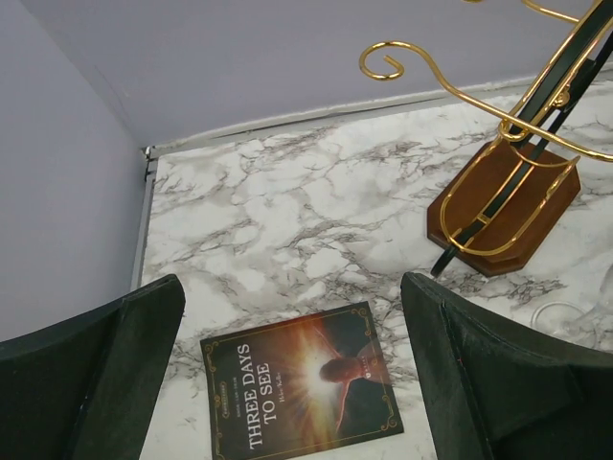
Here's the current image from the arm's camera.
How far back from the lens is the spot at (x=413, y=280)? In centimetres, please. 13.8 centimetres
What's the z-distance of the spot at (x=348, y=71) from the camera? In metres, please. 0.596 metres
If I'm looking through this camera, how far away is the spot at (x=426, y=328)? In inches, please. 4.8 inches
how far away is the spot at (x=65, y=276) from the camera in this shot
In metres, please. 0.450 metres
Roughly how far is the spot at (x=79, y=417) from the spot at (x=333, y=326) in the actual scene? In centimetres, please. 37.8 centimetres
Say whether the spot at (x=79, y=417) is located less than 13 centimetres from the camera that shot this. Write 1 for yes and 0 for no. 1
